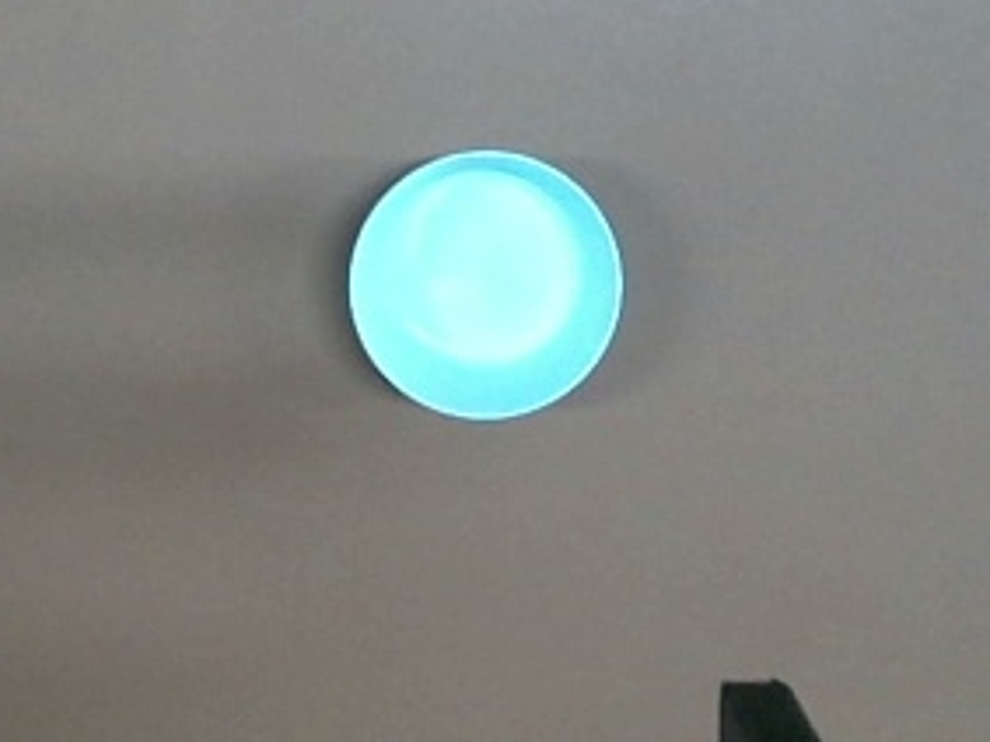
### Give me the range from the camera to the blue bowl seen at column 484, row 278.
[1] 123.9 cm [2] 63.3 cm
[2] 63.3 cm

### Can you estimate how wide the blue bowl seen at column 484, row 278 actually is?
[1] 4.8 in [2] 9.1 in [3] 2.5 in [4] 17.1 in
[1] 4.8 in

